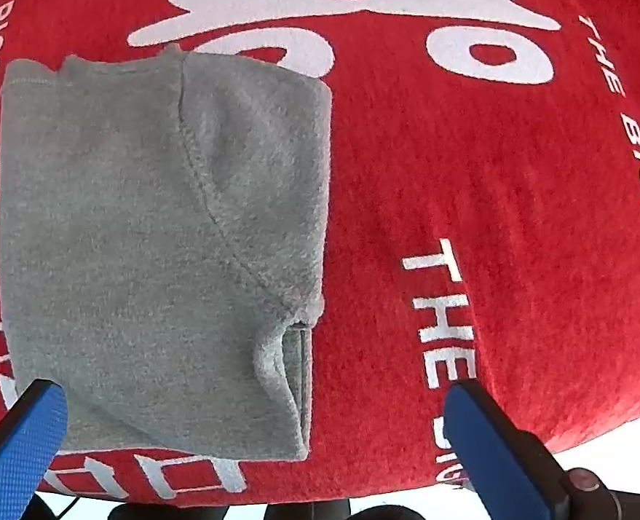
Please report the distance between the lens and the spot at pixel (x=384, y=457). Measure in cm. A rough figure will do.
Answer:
~32 cm.
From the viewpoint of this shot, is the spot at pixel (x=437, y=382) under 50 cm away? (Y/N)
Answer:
Y.
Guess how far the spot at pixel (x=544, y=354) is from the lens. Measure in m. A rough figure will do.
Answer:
~0.31 m.
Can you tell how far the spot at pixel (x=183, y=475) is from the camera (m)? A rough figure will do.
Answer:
~0.31 m.
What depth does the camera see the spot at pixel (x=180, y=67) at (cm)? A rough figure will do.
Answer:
~27 cm.
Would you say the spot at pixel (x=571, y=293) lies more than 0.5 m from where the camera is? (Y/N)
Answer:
N.
